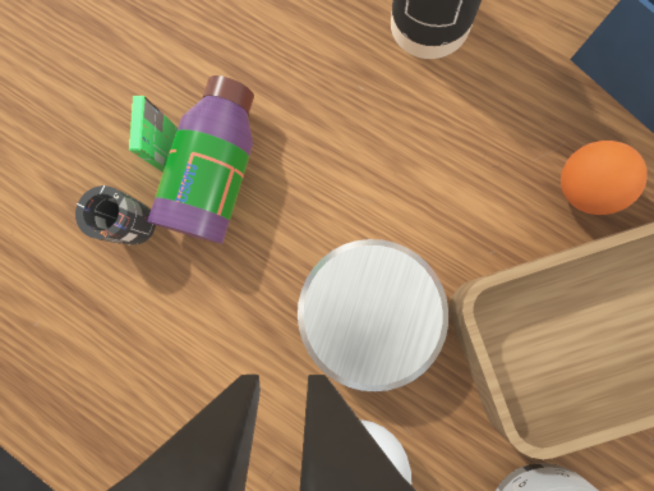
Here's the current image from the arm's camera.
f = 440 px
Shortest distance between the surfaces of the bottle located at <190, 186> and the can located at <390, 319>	5.8 cm
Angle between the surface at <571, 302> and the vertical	90°
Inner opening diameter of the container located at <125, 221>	2.2 cm
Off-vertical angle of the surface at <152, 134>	0°
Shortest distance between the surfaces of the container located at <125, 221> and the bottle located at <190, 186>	0.7 cm
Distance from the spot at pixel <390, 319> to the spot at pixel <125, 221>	16.4 cm
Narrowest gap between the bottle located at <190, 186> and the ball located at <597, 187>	18.9 cm
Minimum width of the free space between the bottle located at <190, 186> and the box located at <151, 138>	0.6 cm
